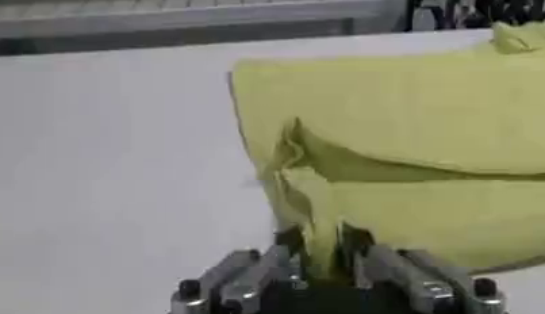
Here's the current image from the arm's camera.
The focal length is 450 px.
In the depth comparison of the shirt @ (498, 134) and the spot at pixel (317, 222), the closer one is the spot at pixel (317, 222).
In camera coordinates, the spot at pixel (7, 284) has a depth of 22 centimeters.
The camera is separated from the spot at pixel (16, 303) by 21 centimeters.
The camera sees the spot at pixel (337, 122) at a depth of 34 centimeters.
In camera coordinates, the spot at pixel (313, 65) has a depth of 43 centimeters.
